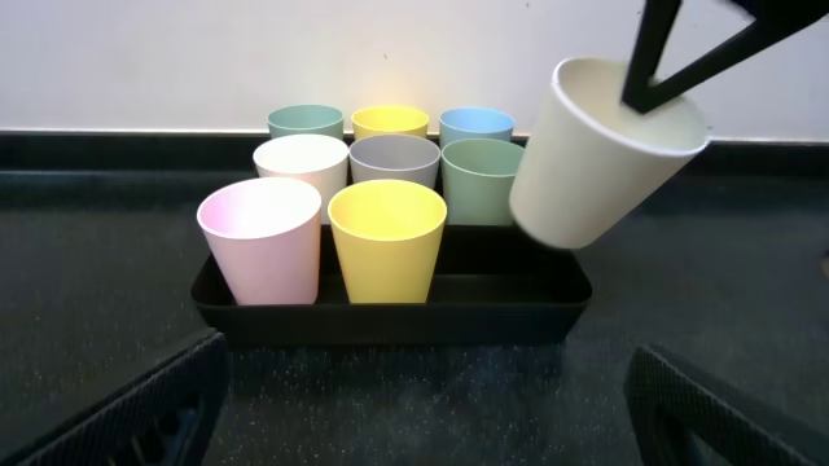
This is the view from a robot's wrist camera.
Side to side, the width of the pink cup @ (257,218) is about 7 cm.
